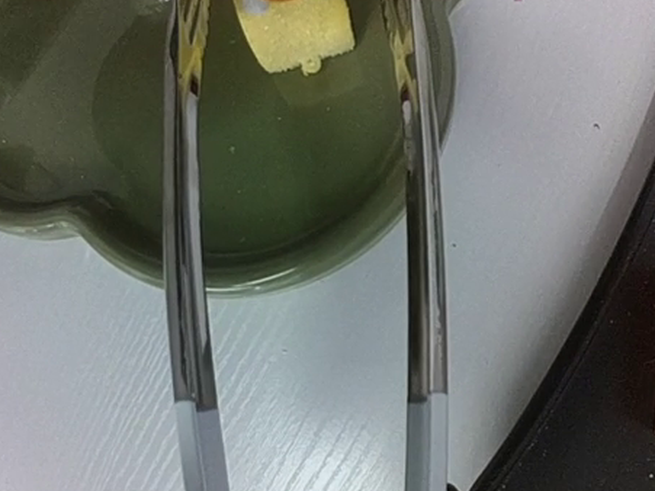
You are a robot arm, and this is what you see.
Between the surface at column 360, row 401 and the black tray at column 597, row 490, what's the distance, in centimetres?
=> 10.0 cm
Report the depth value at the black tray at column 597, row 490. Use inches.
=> 6.1 in
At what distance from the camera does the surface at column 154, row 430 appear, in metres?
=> 0.182 m
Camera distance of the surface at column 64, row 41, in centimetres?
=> 19.4 cm
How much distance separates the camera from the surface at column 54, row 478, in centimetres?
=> 18.7 cm
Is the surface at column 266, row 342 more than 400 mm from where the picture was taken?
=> no
